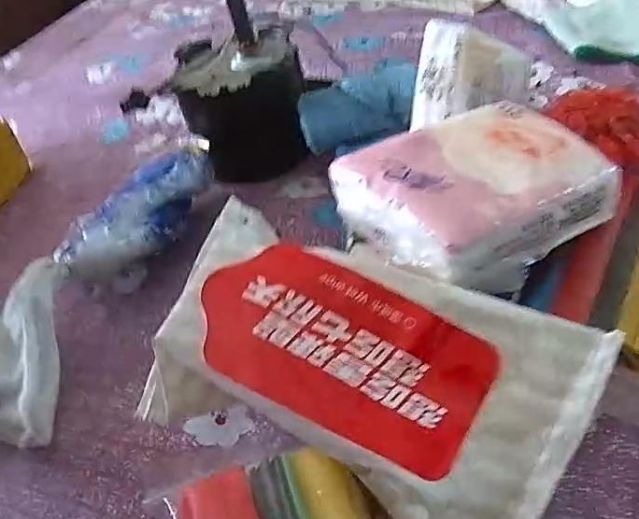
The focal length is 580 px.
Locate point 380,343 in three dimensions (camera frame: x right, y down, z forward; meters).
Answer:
(0.015, 0.021, 0.139)

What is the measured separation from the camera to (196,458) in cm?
16.1

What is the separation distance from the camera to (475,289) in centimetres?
15.4

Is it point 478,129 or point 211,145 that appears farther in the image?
point 211,145

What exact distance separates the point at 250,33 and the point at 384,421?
187 millimetres

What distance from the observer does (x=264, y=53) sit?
24.8cm

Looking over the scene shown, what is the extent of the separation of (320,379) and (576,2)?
0.331m

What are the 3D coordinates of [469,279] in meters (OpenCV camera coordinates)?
(0.039, 0.004, 0.149)

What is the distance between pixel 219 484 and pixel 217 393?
0.029 m

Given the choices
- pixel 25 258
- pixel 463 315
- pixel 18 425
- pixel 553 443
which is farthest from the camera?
pixel 25 258

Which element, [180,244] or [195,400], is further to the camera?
[180,244]

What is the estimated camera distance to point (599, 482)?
13.2 centimetres

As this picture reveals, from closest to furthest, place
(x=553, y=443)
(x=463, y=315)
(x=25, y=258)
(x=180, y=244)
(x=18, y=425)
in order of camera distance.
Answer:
1. (x=553, y=443)
2. (x=463, y=315)
3. (x=18, y=425)
4. (x=180, y=244)
5. (x=25, y=258)

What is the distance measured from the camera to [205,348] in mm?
150

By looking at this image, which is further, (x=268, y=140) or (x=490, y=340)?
(x=268, y=140)

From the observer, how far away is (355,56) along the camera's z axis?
0.356 m

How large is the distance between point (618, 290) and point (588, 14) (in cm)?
24.2

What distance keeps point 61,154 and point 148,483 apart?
0.870 ft

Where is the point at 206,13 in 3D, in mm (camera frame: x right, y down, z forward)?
(-104, -249, 523)

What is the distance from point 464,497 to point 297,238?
13.1 cm

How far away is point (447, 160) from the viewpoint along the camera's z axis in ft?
0.546

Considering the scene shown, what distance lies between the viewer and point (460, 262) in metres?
0.145

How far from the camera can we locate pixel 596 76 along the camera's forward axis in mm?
283
